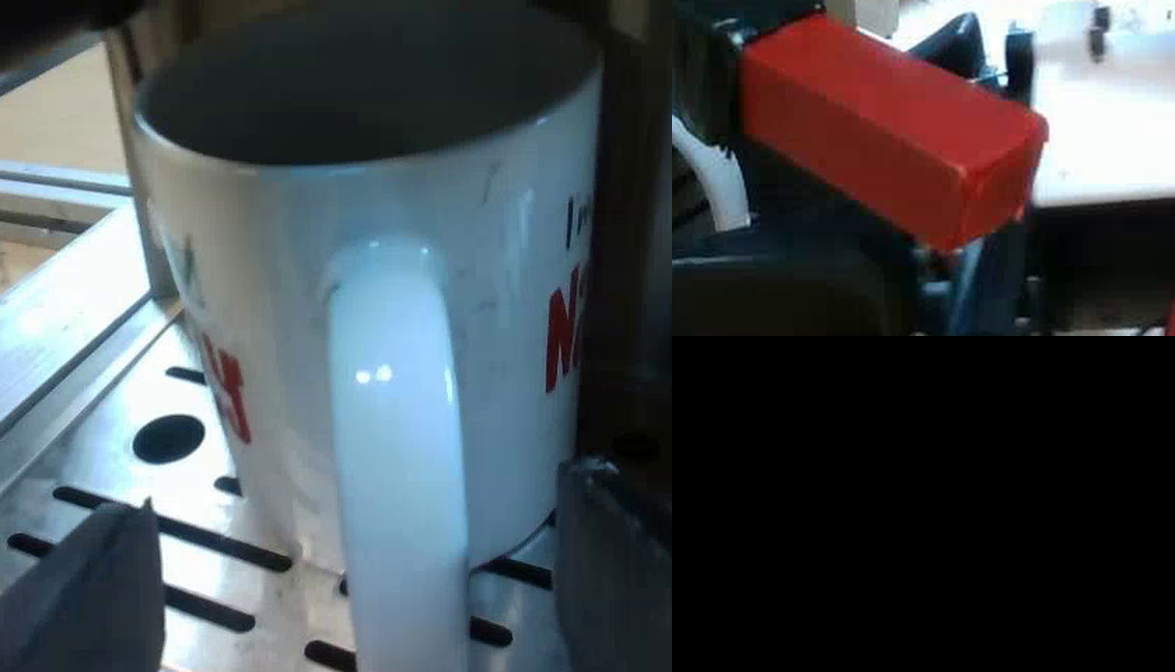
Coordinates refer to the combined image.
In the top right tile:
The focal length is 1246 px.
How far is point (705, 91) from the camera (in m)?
0.198
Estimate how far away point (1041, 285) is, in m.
0.243
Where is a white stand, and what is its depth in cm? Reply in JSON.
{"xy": [1166, 81], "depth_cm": 23.5}
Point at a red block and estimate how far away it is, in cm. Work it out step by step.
Location: (887, 133)
Endpoints: (740, 69), (1030, 201)
Size in the image = sqrt((1030 - 740)^2 + (201 - 69)^2) = 319 px
Actual size ≈ 4.9 cm
Depth = focal length * actual size / size in the image = 1246 * 4.9 / 319 = 19.1 cm
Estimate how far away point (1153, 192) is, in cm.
23.0
